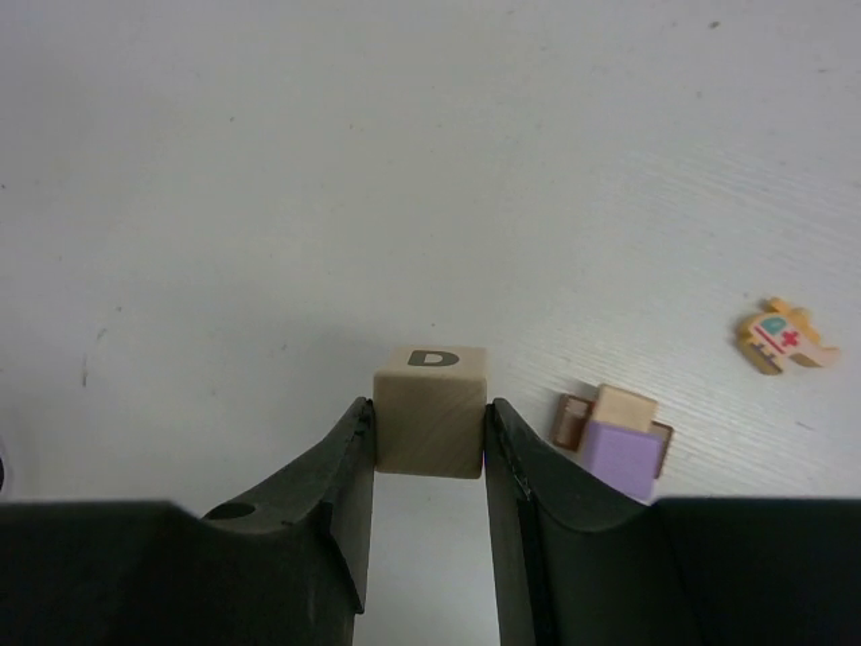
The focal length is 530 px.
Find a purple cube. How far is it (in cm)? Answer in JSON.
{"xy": [620, 456], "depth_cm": 25.7}
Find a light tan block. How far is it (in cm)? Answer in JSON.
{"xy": [432, 386], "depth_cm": 13.9}
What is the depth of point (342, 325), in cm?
34.3
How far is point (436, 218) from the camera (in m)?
0.343
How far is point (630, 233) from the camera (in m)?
0.326
